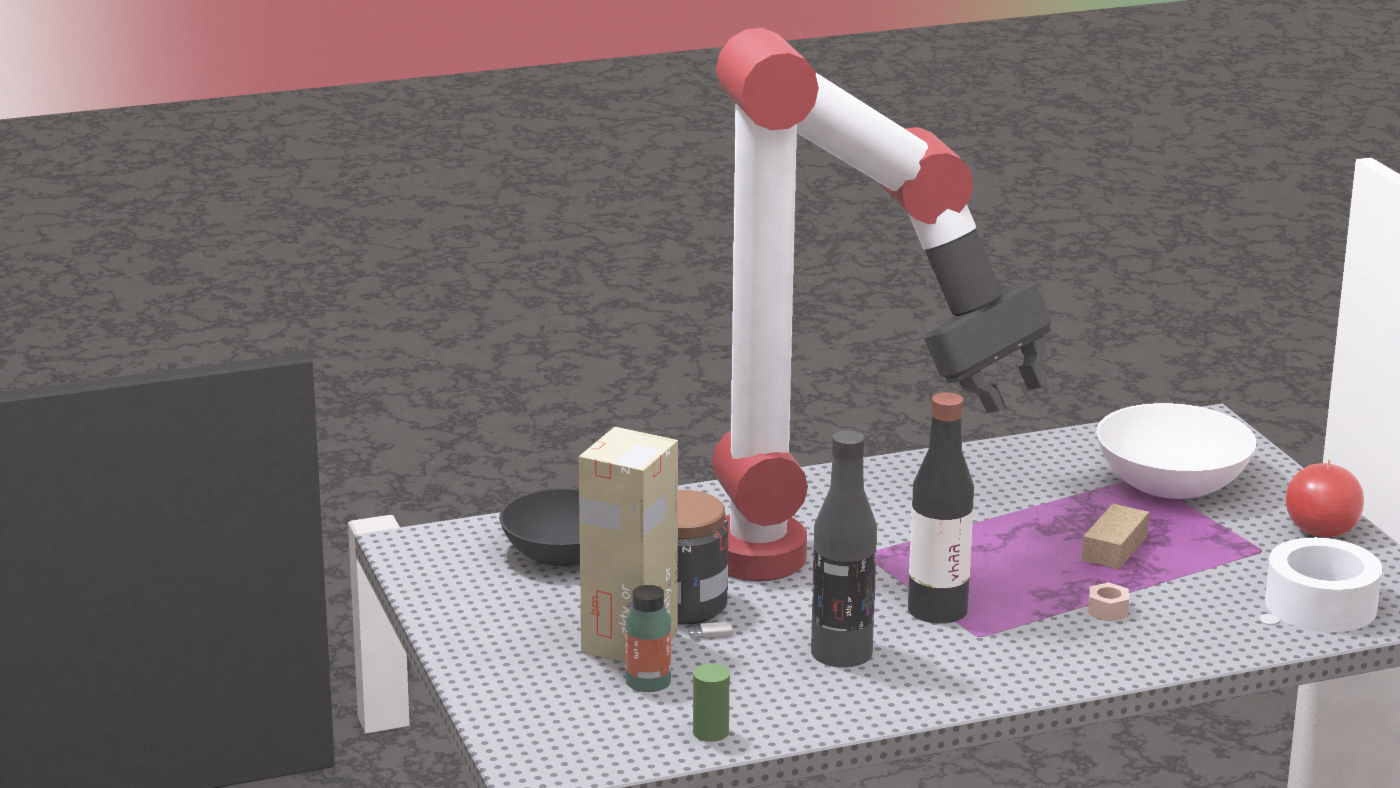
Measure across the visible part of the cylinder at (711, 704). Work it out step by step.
Real size ≈ 7.2 cm
Opposite edges: (711, 664), (711, 741)
Apparent size = 741 - 664 = 77 px
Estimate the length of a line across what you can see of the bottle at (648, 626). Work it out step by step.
Real size ≈ 10.3 cm
Opposite edges: (648, 585), (648, 691)
Apparent size = 691 - 585 = 106 px
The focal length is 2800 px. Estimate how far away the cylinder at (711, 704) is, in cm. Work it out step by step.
Depth = focal length * real size / apparent size = 2800 * 7.2 / 77 = 261.8 cm
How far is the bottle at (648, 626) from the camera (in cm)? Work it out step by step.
Depth = focal length * real size / apparent size = 2800 * 10.3 / 106 = 272.1 cm
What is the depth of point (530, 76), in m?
7.316
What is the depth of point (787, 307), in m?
2.762
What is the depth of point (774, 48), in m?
2.645
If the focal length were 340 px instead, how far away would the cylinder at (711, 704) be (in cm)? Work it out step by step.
Depth = focal length * real size / apparent size = 340 * 7.2 / 77 = 31.8 cm
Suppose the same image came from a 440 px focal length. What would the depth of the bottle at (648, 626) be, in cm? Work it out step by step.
Depth = focal length * real size / apparent size = 440 * 10.3 / 106 = 42.8 cm
